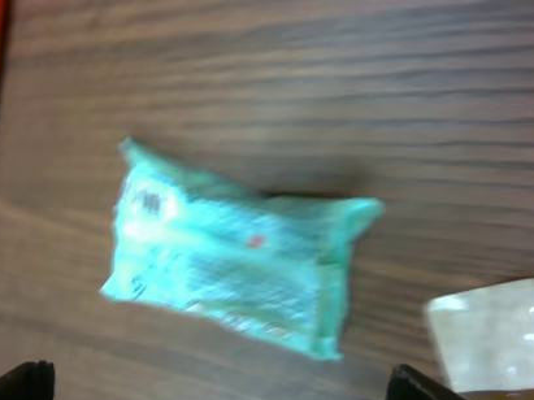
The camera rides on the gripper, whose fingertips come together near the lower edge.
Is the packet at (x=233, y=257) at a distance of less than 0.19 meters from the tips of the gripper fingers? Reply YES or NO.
YES
